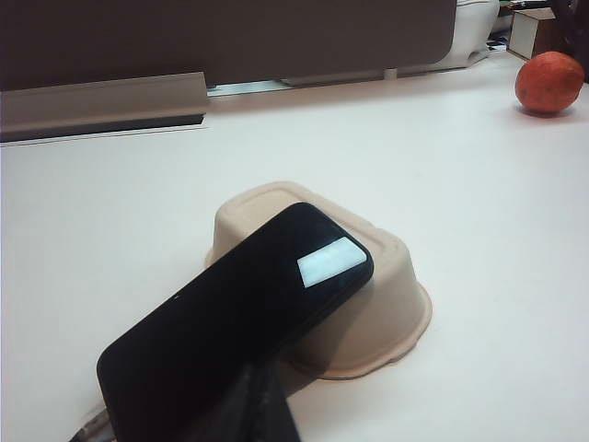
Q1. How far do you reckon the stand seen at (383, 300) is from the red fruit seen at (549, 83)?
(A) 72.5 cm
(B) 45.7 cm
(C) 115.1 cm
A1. (B) 45.7 cm

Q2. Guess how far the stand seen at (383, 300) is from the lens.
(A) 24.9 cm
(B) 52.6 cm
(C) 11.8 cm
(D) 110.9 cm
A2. (A) 24.9 cm

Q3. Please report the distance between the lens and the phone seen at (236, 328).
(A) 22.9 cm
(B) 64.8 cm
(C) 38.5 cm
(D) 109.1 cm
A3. (A) 22.9 cm

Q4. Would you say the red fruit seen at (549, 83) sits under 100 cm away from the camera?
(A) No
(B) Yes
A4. (B) Yes

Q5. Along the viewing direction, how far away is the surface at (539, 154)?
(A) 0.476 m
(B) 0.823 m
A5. (A) 0.476 m

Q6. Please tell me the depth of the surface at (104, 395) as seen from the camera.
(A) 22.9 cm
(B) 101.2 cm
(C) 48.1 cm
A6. (A) 22.9 cm

